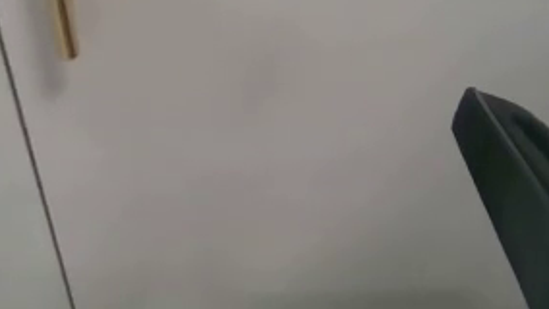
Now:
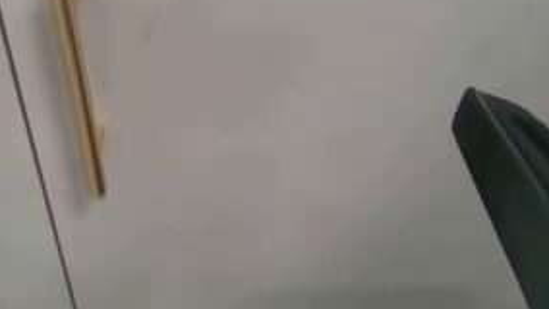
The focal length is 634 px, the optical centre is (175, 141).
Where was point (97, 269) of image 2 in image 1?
[76, 188]
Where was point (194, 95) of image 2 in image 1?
out of view
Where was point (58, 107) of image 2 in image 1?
out of view
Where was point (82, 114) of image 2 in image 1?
out of view
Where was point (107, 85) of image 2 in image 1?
out of view
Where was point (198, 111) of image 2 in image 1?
out of view
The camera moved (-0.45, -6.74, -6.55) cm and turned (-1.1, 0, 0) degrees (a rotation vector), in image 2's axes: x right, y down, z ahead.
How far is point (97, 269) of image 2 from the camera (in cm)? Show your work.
Same point in image 1: (76, 188)
Lens distortion: small
With the camera's turn undone = (76, 188) rotated by (1.1, 0, 0) degrees = (76, 176)
Shift in y = 176 - 269 = -93 px
Pixels from centre = 176 - 141 = 35 px
Depth = (focal length · move down - pixels from centre · move ahead) / shift = (634 · (-6.74) - 35 · (-6.55)) / (-93) = (-4273.16 - (-229.25)) / (-93) = -4043.91 / (-93) = 43.5 cm
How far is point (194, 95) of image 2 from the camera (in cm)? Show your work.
Same point in image 1: out of view, so can't triangulate
Estimated depth ≈ 31.3 cm
